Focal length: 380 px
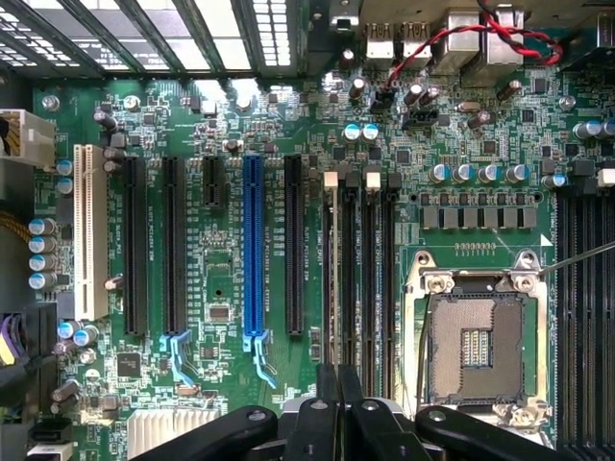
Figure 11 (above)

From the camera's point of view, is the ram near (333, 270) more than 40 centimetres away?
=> nope
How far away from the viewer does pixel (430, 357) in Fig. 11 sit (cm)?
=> Pixel (430, 357) in Fig. 11 is at a depth of 19.8 centimetres.
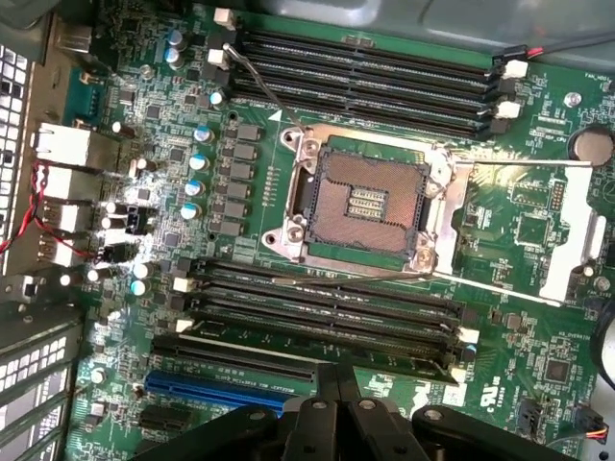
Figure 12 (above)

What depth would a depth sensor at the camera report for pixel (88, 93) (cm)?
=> Pixel (88, 93) lies at roughly 19.8 centimetres from the camera.
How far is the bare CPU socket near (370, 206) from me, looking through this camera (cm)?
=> In this image, the depth of the bare CPU socket near (370, 206) is roughly 20.5 centimetres.
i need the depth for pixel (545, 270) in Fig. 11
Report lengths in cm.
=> The camera sees pixel (545, 270) in Fig. 11 at a depth of 19.2 centimetres.
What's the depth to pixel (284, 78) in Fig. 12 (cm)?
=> The photo places pixel (284, 78) in Fig. 12 at a depth of 20.0 centimetres.
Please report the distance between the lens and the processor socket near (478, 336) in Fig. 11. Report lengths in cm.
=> Relative to the camera, the processor socket near (478, 336) in Fig. 11 sits at a depth of 19.8 centimetres.
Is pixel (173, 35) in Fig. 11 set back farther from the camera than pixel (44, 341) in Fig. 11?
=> nope
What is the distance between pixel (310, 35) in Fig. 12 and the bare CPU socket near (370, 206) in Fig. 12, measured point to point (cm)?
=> The real-world distance between pixel (310, 35) in Fig. 12 and the bare CPU socket near (370, 206) in Fig. 12 is approximately 9.7 centimetres.
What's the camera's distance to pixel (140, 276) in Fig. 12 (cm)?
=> From where the picture was taken, pixel (140, 276) in Fig. 12 is about 20.0 centimetres away.
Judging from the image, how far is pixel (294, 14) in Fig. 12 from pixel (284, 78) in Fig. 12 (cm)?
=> distance from pixel (294, 14) in Fig. 12 to pixel (284, 78) in Fig. 12 is roughly 3.5 centimetres
